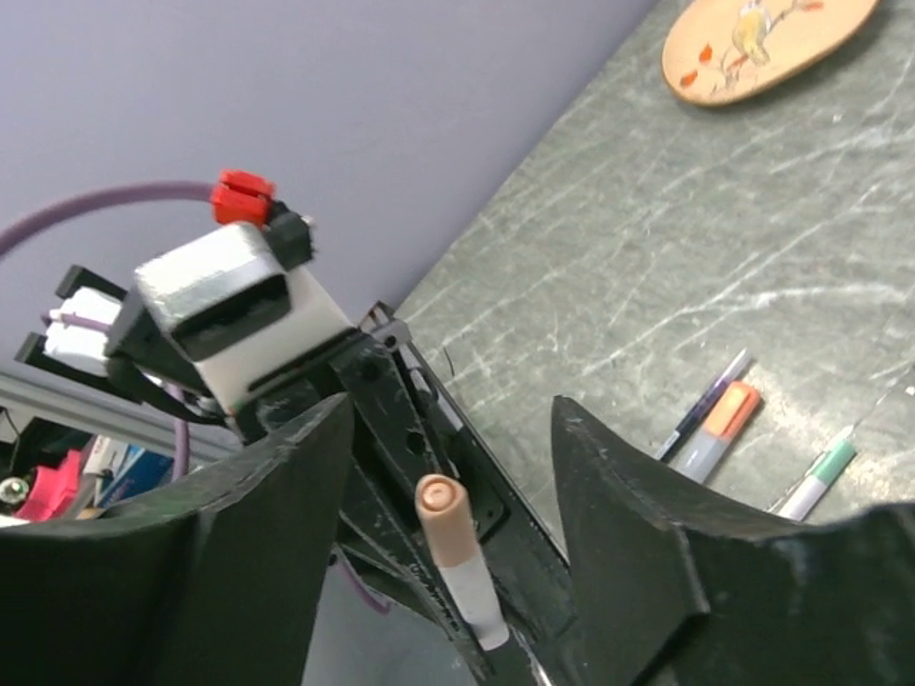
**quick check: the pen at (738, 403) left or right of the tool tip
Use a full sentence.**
To center on the pen at (738, 403), the arm must translate right.

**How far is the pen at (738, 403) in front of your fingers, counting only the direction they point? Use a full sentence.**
The forward distance from the fingertips along the gripper's pointing direction to the pen at (738, 403) is 14.7cm.

